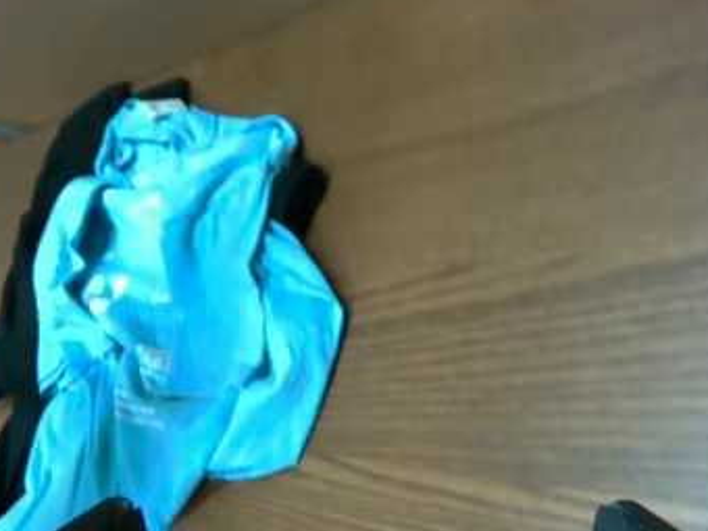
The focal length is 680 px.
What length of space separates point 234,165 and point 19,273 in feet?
1.144

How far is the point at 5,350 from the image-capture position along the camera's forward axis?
27.55 inches

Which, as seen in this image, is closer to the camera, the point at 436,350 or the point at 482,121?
the point at 436,350

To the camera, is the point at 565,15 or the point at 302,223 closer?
the point at 565,15

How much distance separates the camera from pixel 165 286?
558 millimetres

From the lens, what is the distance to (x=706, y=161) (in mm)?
326

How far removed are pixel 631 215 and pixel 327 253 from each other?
8.37 inches

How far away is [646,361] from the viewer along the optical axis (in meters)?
0.313

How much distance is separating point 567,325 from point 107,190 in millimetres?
442

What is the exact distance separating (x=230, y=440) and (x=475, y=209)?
0.214 metres

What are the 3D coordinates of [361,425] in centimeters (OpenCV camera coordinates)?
(0.5, 9.8, 41.0)

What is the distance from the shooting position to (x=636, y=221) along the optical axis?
0.339 meters

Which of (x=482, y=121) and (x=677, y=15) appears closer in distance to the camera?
(x=677, y=15)

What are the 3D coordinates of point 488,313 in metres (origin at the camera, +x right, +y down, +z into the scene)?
(0.076, 0.027, 0.378)

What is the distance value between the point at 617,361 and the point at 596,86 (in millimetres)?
159

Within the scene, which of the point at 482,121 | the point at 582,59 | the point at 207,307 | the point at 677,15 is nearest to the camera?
the point at 677,15

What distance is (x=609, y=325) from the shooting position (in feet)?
1.083

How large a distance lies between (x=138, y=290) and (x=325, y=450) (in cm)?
24.0

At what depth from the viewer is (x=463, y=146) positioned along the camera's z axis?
0.431 m

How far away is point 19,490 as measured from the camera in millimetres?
628

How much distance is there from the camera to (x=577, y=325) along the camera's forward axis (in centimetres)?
34.1

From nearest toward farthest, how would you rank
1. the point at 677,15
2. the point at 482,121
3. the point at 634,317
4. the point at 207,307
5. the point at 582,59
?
1. the point at 634,317
2. the point at 677,15
3. the point at 582,59
4. the point at 482,121
5. the point at 207,307

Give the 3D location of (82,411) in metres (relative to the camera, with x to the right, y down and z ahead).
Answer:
(-0.224, 0.121, 0.557)
